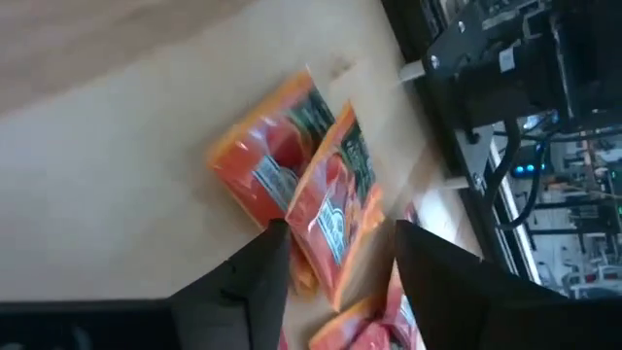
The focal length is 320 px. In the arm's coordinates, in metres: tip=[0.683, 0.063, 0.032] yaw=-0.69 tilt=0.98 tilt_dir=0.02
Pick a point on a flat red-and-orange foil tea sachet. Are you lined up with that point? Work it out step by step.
Flat red-and-orange foil tea sachet: at (334, 210)
Where the gripper would land if lowered straight down: (309, 231)
Offset right in the picture ~ 0.017 m
Offset up in the picture ~ 0.010 m
Picture right, in the arm's axes = (cos(yaw), sin(yaw)) = (cos(-0.69), sin(-0.69)) = (0.771, -0.637)
Picture up, in the arm's axes = (-sin(yaw), cos(yaw)) = (0.637, 0.771)
Move = offset right * picture right + offset up * picture up = 0.017 * (0.771, -0.637) + 0.010 * (0.637, 0.771) = (0.019, -0.003) m
Target = tip + move = (0.683, 0.063) + (0.019, -0.003) = (0.702, 0.060) m
Length of the move = sqrt(0.019**2 + (-0.003)**2) = 0.019 m
Lined up (within 0.02 m)? 0.019 < 0.02, so yes
